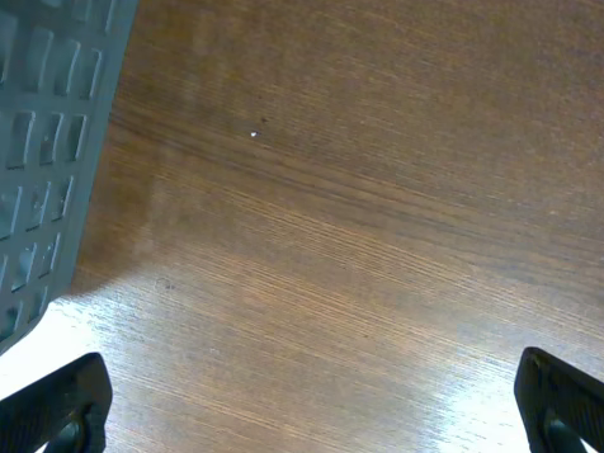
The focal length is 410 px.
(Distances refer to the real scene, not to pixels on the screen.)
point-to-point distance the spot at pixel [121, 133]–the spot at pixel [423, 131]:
20.3 centimetres.
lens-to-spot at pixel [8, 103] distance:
17.5 centimetres.
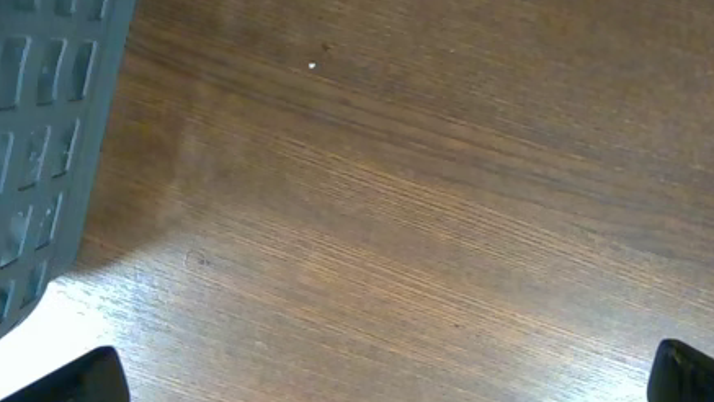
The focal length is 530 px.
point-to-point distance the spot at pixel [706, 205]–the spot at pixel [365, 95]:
18.3 centimetres.
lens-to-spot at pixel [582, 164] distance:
26.2 centimetres.
